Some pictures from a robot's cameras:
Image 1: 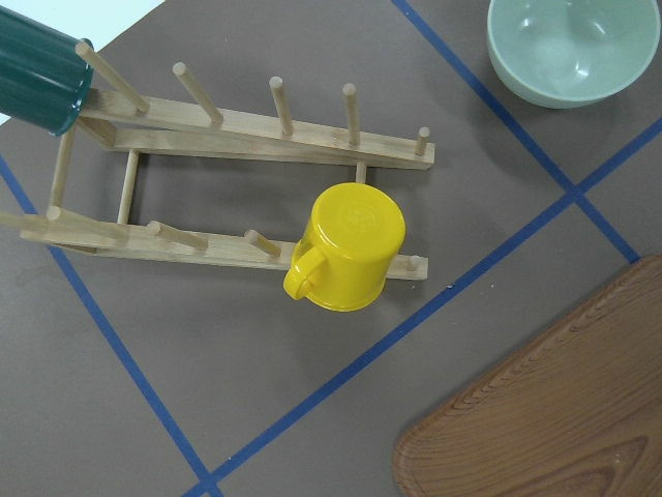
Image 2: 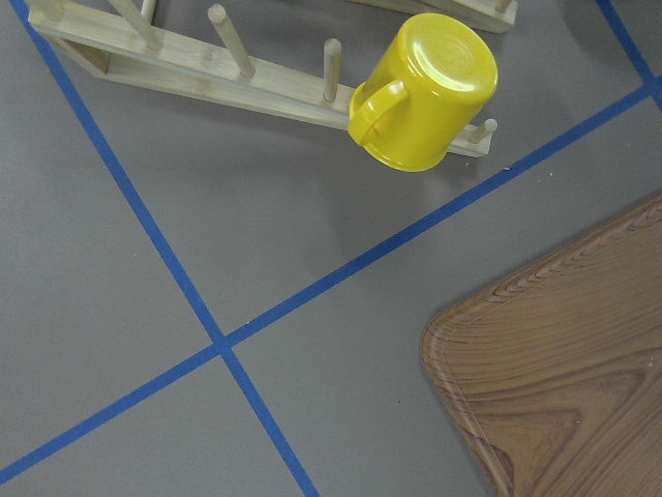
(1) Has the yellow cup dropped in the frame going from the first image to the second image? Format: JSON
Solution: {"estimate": "no"}
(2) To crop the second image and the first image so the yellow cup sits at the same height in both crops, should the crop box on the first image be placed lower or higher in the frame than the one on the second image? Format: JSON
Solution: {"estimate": "lower"}
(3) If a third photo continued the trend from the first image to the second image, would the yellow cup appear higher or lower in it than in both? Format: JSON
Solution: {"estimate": "higher"}
